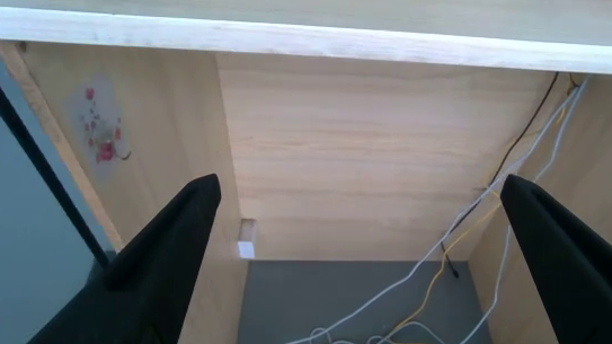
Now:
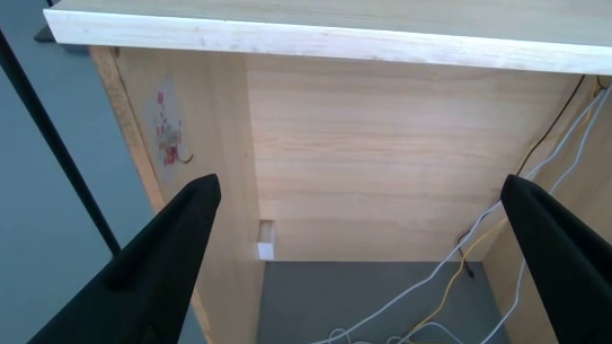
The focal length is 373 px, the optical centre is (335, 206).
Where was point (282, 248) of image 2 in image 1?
[263, 247]
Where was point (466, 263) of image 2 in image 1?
[449, 262]
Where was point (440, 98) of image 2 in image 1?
[414, 96]
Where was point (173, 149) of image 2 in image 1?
[108, 145]
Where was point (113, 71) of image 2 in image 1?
[22, 66]
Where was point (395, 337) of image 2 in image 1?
[376, 337]
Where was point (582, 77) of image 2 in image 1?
[556, 75]
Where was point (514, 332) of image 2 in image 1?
[496, 331]
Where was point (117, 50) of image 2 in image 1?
[24, 45]
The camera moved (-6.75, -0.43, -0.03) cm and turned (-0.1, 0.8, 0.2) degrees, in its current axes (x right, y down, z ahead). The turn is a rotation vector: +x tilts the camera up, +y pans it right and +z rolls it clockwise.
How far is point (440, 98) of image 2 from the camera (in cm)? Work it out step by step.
Match in image 1: (414, 96)
Lens distortion: small
Corrected for the turn = (414, 96) rotated by (0.1, -0.8, -0.2) degrees = (408, 95)
Shift in x = 408 - 440 = -32 px
Pixels from centre = 408 - 335 = 73 px
Depth = (focal length * move right - pixels from centre * move ahead) / shift = (373 * (-6.75) - 73 * (-0.03)) / (-32) = (-2517.75 - (-2.19)) / (-32) = -2515.56 / (-32) = 78.6 cm
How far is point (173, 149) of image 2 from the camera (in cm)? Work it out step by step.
Match in image 1: (108, 145)
Lens distortion: small
Corrected for the turn = (108, 145) rotated by (0.1, -0.8, -0.2) degrees = (101, 145)
Shift in x = 101 - 173 = -72 px
Pixels from centre = 101 - 335 = -234 px
Depth = (focal length * move right - pixels from centre * move ahead) / shift = (373 * (-6.75) - (-234) * (-0.03)) / (-72) = (-2517.75 - 7.02) / (-72) = -2524.77 / (-72) = 35.1 cm
